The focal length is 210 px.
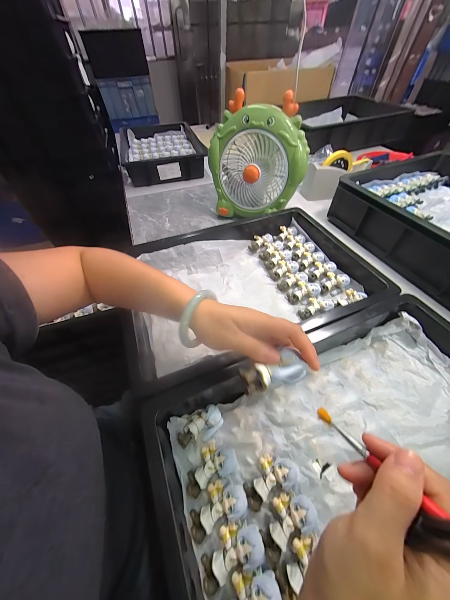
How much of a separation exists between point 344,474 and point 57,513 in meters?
0.214

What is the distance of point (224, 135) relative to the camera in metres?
0.529

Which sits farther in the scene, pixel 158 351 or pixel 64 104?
pixel 64 104

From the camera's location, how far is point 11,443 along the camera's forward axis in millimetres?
160

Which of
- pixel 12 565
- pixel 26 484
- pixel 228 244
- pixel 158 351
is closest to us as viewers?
pixel 12 565

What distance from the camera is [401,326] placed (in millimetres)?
350

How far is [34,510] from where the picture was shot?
0.155m

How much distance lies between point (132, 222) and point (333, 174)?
2.109ft

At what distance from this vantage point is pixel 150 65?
76.40 inches

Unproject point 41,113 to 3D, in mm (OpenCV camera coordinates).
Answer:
(-698, -711, 817)

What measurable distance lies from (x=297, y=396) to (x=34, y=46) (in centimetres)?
120.3

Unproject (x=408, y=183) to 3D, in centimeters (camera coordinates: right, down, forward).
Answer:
(51.8, -32.8, 60.6)

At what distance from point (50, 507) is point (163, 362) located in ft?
0.530

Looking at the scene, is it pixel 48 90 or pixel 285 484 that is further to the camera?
pixel 48 90

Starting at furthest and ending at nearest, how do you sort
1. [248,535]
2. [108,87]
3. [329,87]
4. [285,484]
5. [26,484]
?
[108,87] → [329,87] → [285,484] → [248,535] → [26,484]

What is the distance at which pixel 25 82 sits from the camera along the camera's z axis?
738mm

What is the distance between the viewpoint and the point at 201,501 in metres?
0.247

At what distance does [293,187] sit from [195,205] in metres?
0.326

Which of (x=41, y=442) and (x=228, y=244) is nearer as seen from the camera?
(x=41, y=442)

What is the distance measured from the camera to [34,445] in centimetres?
17.0

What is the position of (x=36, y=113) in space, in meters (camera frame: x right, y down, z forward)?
(-0.720, -0.714, 0.821)

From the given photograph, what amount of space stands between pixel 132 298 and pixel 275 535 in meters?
0.302

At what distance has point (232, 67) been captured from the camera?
1133 mm
